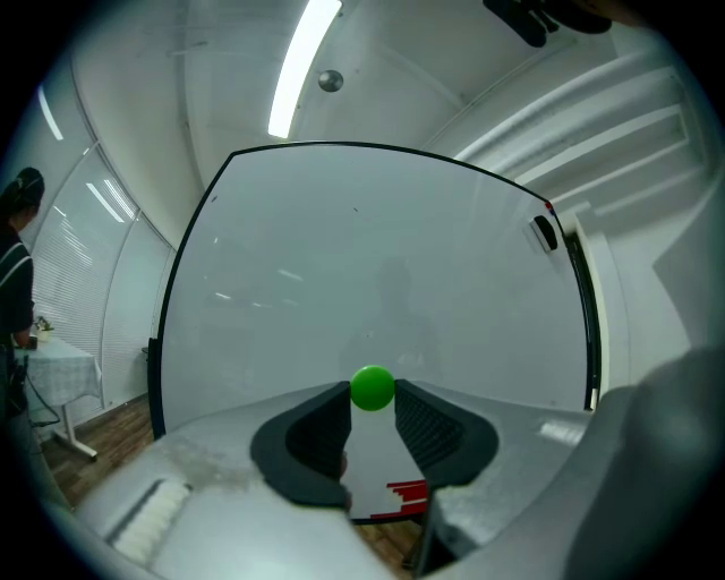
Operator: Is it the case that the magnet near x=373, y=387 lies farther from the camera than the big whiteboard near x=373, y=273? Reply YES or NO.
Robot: NO
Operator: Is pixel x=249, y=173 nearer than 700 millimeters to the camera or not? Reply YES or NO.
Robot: YES
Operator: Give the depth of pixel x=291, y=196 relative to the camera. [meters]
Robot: ~0.32 meters
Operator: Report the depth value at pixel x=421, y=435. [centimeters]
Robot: ~7 centimeters
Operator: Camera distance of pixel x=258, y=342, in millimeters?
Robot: ~243 millimeters
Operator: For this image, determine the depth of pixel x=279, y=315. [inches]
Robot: ~10 inches
